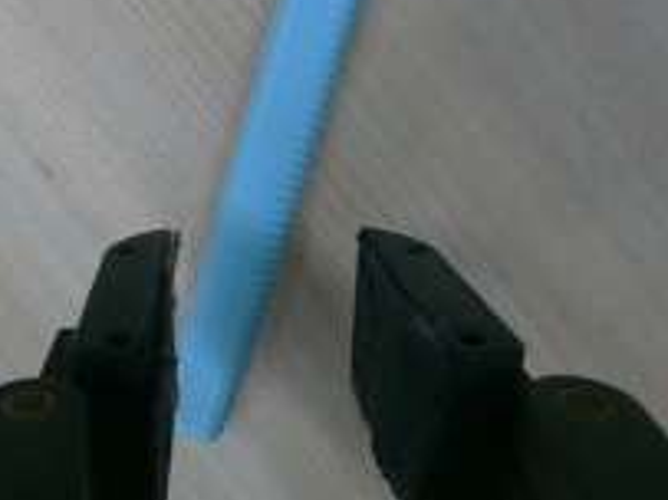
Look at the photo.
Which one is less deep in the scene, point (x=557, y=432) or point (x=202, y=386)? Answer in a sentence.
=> In the comparison between point (x=557, y=432) and point (x=202, y=386), the closer to the camera is point (x=557, y=432).
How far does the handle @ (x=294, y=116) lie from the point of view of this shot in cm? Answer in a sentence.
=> The distance between the lens and the handle @ (x=294, y=116) is 11.4 centimetres.
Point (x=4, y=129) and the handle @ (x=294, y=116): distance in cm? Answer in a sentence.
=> A string stretched from point (x=4, y=129) to the handle @ (x=294, y=116) would measure 5.4 centimetres.
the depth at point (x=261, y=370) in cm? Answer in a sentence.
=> The depth of point (x=261, y=370) is 12.9 centimetres.
